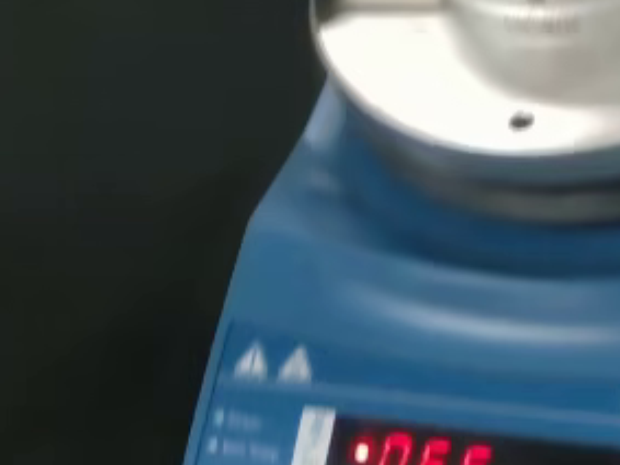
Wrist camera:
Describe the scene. A blue device with a round, shiny metal plate on top sits against a very dark background. A silvery object rests on the plate, and the front panel has two warning triangles and a glowing red digital display. The image is somewhat blurry.
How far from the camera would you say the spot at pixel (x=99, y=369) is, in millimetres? 418 mm
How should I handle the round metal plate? Treat it as possibly hot and avoid touching its surface until you're sure it has cooled.
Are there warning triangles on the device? Yes, two of them.
